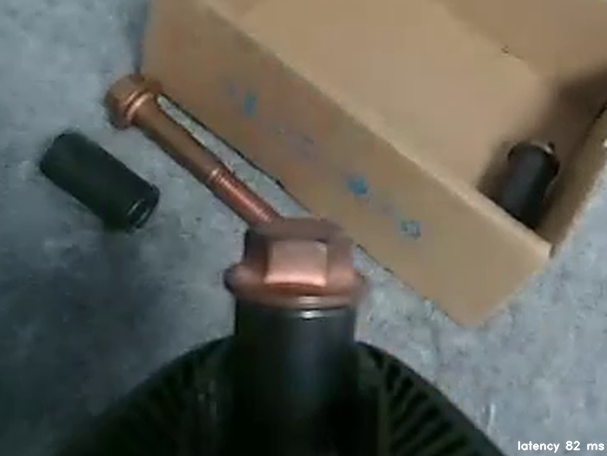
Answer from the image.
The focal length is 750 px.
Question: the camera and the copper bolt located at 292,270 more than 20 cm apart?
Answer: Nope

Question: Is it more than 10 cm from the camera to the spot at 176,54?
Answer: Yep

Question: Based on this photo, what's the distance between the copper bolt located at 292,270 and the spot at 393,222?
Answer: About 14.5 cm

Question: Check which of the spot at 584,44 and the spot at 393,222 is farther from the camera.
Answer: The spot at 584,44

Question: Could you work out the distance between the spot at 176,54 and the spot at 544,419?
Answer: About 17.2 cm

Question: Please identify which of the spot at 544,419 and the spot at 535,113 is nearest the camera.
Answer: The spot at 544,419

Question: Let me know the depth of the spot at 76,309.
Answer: About 22.3 cm

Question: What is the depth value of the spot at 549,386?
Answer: About 25.5 cm

